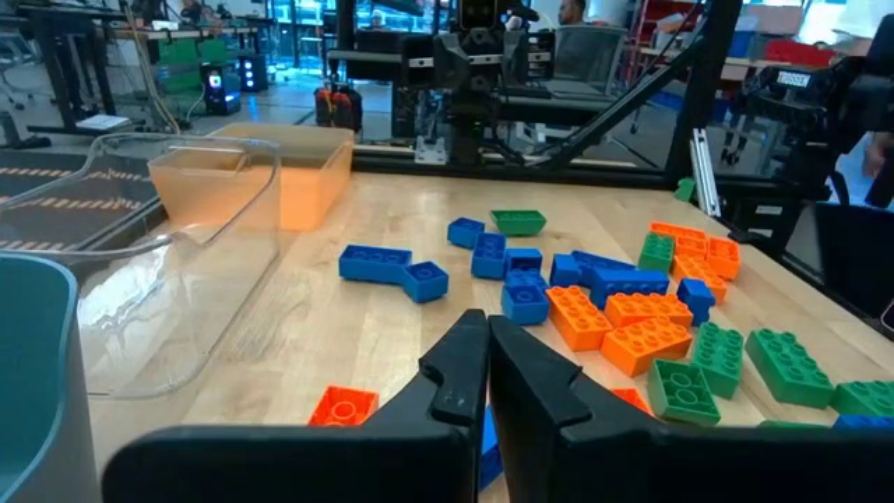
sideways and vertical correction to aim the gripper at the teal bin at (48,468)? Answer in a sentence. Shift it 15.3 cm left and 6.9 cm down.
What is the two-direction offset between the gripper axis and the small green block at (718,343)? Answer in a sentence. Translate 19.7 cm right and 12.7 cm down.
How far ahead of your fingertips is the small green block at (718,343), counting only the way the gripper faces? Tell me briefly. 20.9 cm.
From the jaws, how far left or right is the small orange block at (581,323)? Tell me briefly. About 9.2 cm right.
Tell me whether the jaws would still fall short of the teal bin at (48,468) once pushed 5 cm along their axis. Yes or no? No.
